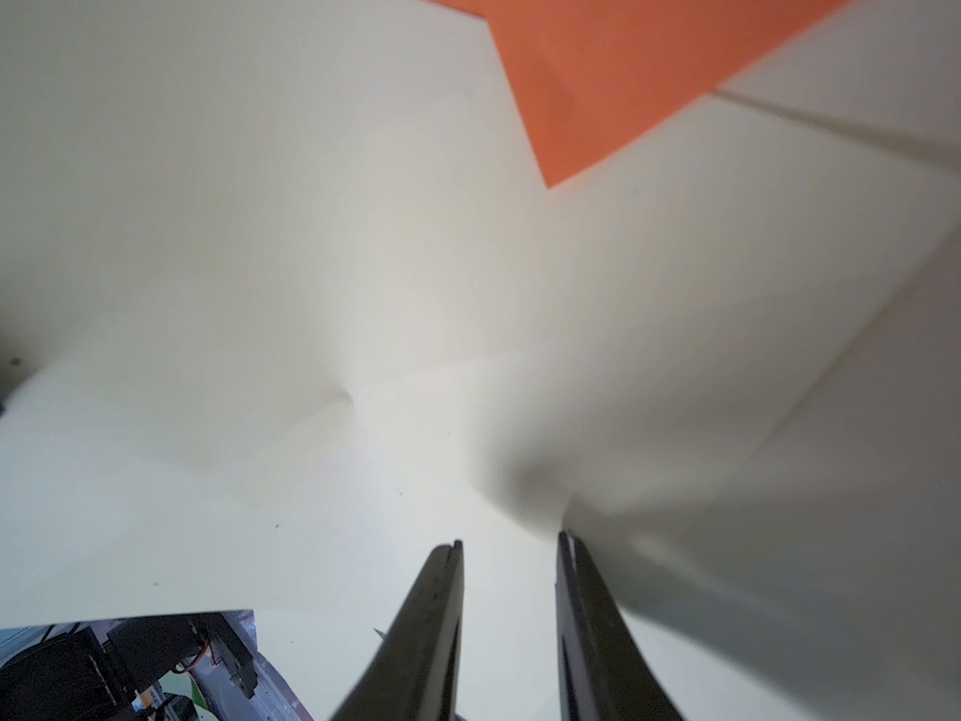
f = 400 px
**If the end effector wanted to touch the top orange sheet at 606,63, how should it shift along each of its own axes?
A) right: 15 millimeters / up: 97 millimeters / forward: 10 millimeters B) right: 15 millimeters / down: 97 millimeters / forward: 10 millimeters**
A

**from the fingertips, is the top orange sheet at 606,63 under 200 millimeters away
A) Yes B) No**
A

